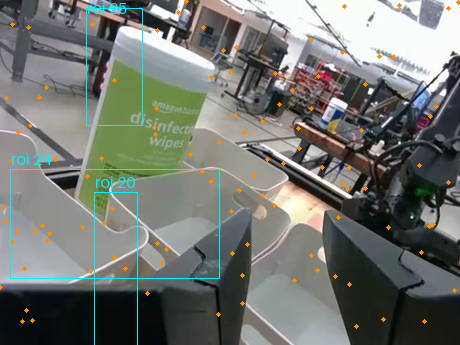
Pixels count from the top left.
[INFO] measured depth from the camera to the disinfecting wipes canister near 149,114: 310 millimeters
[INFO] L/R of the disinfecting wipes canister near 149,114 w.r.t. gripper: Left
